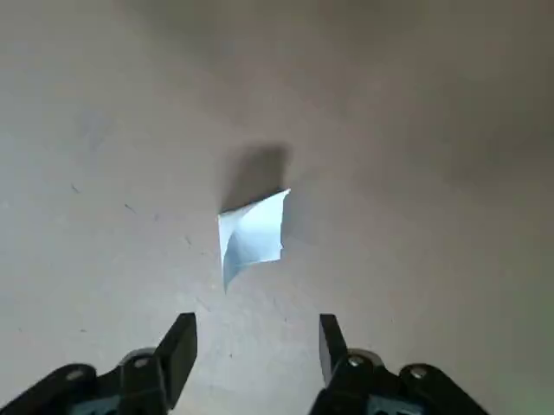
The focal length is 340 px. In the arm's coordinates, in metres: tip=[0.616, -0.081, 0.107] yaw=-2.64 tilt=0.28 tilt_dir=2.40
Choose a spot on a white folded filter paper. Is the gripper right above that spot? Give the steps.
White folded filter paper: pixel (254, 234)
Spot straight below the gripper: (254, 239)
Gap right in the picture ≈ 0.000 m
Gap up in the picture ≈ 0.004 m
Picture right, in the arm's axes = (cos(yaw), sin(yaw)) = (cos(-2.64), sin(-2.64)) = (-0.877, -0.481)
Picture up, in the arm's axes = (-sin(yaw), cos(yaw)) = (0.481, -0.877)
Move = gap right × picture right + gap up × picture up = 0.000 × (-0.877, -0.481) + 0.004 × (0.481, -0.877) = (0.002, -0.004) m
Goal = tip + move = (0.616, -0.081) + (0.002, -0.004) = (0.618, -0.085) m
Distance to move = √(0.002² + (-0.004)²) = 0.004 m
Lined up (within 0.02 m)? 0.004 < 0.02, so yes
